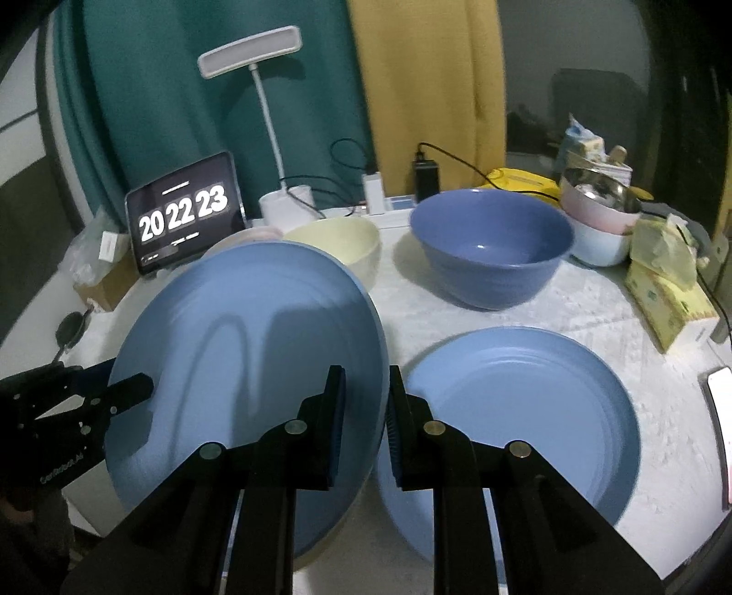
| the surface at (168,105) observed depth | 354 mm |
| closer to camera (the surface at (287,145) vs the large blue plate located at (247,366)) | The large blue plate located at (247,366) |
| camera depth of the surface at (521,149) | 576 mm |
| line length the surface at (599,352) to the large blue plate located at (247,366) | 293 mm |
| measured distance the surface at (287,145) to the surface at (521,149) | 582 mm |
| the surface at (266,238) depth estimate | 373 mm |
| the surface at (182,145)/the surface at (454,457) farther from lens | The surface at (182,145) |
| the surface at (599,352) depth estimate | 192 mm |
